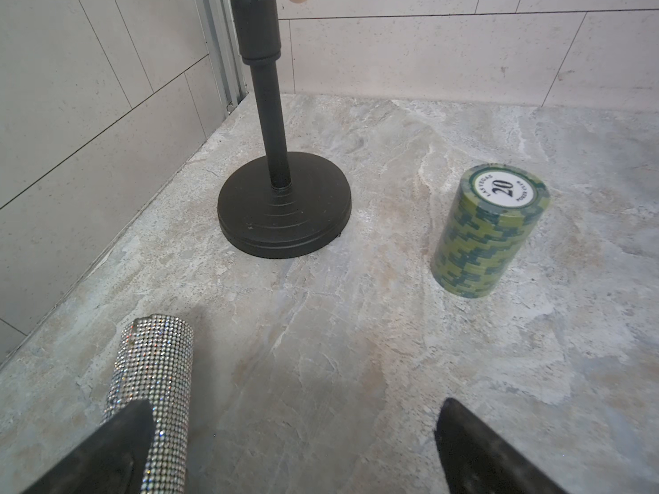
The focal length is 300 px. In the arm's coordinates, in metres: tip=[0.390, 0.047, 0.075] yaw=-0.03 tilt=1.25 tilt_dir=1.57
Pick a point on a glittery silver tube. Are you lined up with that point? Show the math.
Glittery silver tube: pixel (153, 385)
Where the gripper would land if lowered straight down: (308, 457)
Offset right in the picture: about -0.071 m
Offset up in the picture: about 0.023 m
Picture right, in the arm's axes = (cos(yaw), sin(yaw)) = (cos(-0.03), sin(-0.03)) = (1.000, -0.030)
Picture up, in the arm's axes = (-sin(yaw), cos(yaw)) = (0.030, 1.000)
Move = offset right * picture right + offset up * picture up = -0.071 * (1.000, -0.030) + 0.023 * (0.030, 1.000) = (-0.070, 0.025) m
Goal = tip + move = (0.390, 0.047) + (-0.070, 0.025) = (0.320, 0.072) m
Length of the move = sqrt((-0.070)^2 + 0.025^2) = 0.074 m
Lined up (within 0.02 m)? 0.074 >= 0.02, so no
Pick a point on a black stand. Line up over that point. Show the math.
Black stand: pixel (283, 204)
Where the gripper would land if lowered straight down: (308, 457)
Offset right in the picture: about -0.015 m
Offset up in the picture: about 0.154 m
Picture right, in the arm's axes = (cos(yaw), sin(yaw)) = (cos(-0.03), sin(-0.03)) = (1.000, -0.030)
Picture up, in the arm's axes = (-sin(yaw), cos(yaw)) = (0.030, 1.000)
Move = offset right * picture right + offset up * picture up = -0.015 * (1.000, -0.030) + 0.154 * (0.030, 1.000) = (-0.010, 0.154) m
Goal = tip + move = (0.390, 0.047) + (-0.010, 0.154) = (0.380, 0.201) m
Length of the move = sqrt((-0.010)^2 + 0.154^2) = 0.154 m
Lined up before the move (within 0.02 m)? 0.154 >= 0.02, so no
